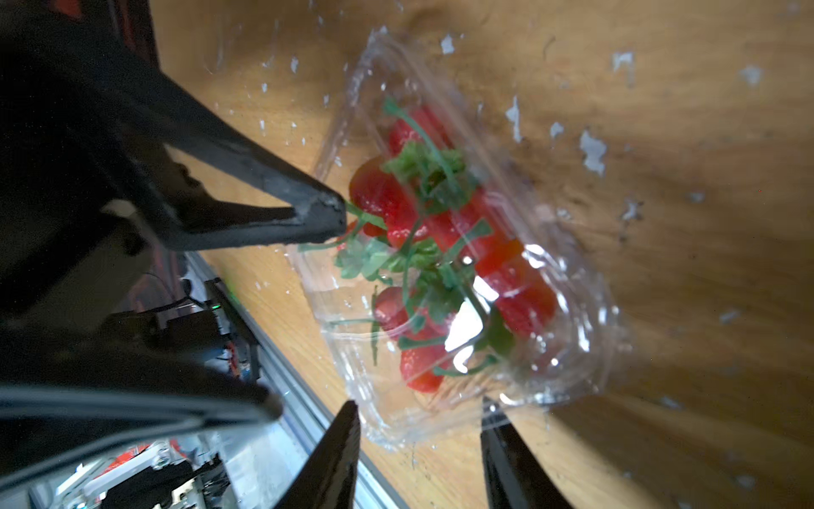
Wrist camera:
End effector frame, image vertical: up or down toward the container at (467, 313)? Tell me briefly.
Shift up.
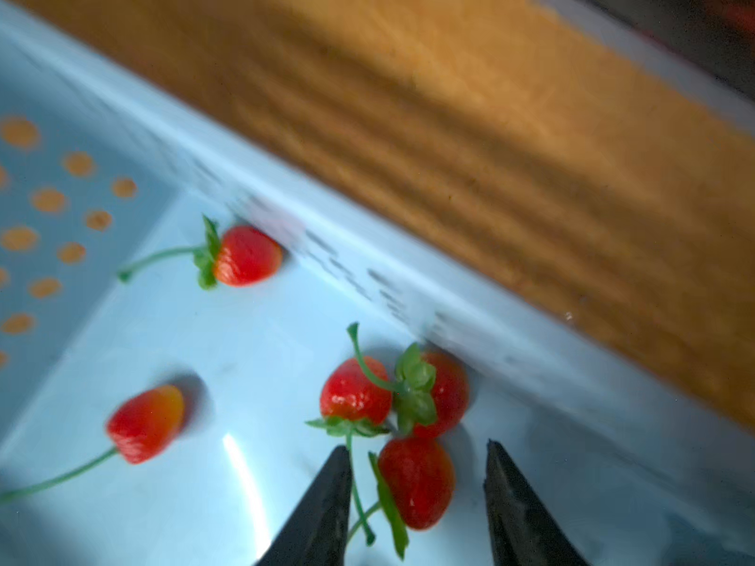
End effector frame, image vertical: up or down toward the strawberry at (239, 260)? Tell me briefly.
Shift up.
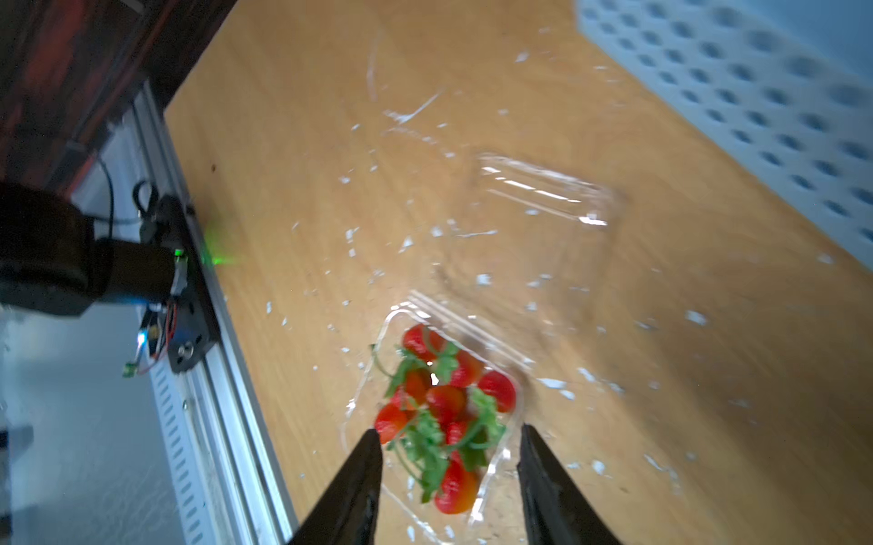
End effector frame, image vertical: up or down toward the perforated blue basket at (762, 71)? Tell me briefly.
Shift up.
